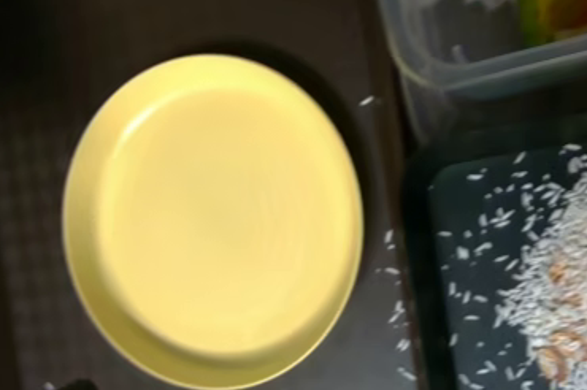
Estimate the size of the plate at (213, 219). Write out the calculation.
Real span: about 19.0 cm
Edge pixels: (212, 56), (212, 389)
Span in the image = 389 - 56 = 333 px
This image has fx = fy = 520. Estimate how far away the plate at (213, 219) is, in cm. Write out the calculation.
Depth = focal length * real span / span in the image = 520 * 19.0 / 333 = 29.7 cm
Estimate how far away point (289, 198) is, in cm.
28.5
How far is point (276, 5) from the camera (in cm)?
28.4
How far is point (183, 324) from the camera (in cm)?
31.0
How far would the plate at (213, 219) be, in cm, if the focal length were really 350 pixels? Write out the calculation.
Depth = focal length * real span / span in the image = 350 * 19.0 / 333 = 20.0 cm
